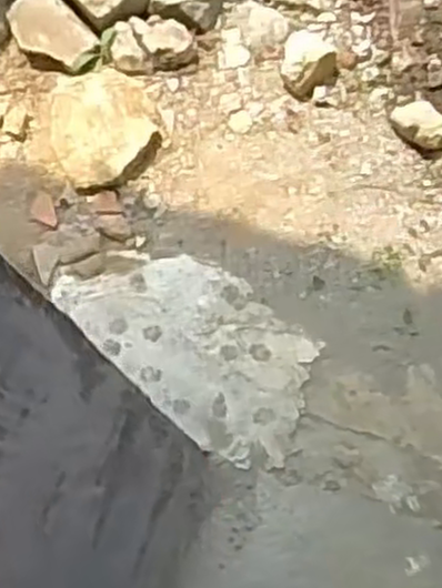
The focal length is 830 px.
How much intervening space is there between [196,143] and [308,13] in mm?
302

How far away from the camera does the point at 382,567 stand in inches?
42.82

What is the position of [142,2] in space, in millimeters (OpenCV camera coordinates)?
(-124, -464, 1336)

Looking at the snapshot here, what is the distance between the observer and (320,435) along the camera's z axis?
1.13m

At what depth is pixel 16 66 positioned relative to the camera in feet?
4.50

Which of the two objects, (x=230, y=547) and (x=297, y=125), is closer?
(x=230, y=547)

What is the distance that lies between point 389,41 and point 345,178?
25.7cm

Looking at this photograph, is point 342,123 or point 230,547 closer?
point 230,547

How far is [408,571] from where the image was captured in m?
1.08

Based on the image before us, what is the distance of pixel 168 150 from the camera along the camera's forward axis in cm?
131.3

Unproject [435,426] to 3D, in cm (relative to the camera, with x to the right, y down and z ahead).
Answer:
(29.8, 18.4, 113.4)

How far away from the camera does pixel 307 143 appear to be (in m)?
1.31

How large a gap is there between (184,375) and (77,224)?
301 millimetres

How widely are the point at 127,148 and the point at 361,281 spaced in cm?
41.7

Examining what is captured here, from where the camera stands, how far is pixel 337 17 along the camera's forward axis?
138.5 centimetres

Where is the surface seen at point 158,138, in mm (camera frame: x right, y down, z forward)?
(-98, -245, 1313)

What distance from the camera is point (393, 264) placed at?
4.020 feet

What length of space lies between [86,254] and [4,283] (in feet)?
3.13

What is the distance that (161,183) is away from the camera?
4.259ft

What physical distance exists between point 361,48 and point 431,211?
1.030ft
